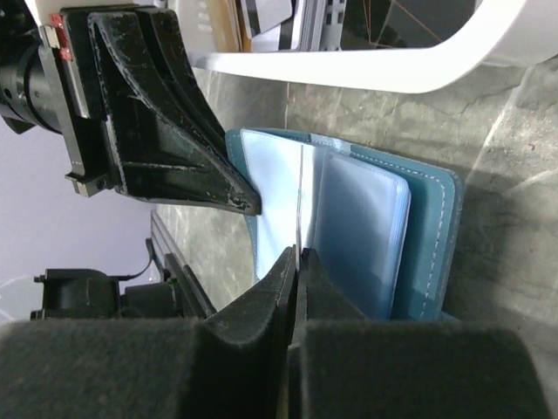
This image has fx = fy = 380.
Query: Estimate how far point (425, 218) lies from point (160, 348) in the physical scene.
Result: About 9.2 cm.
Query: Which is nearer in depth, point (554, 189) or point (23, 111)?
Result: Point (554, 189).
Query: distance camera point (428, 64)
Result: About 6.8 cm.
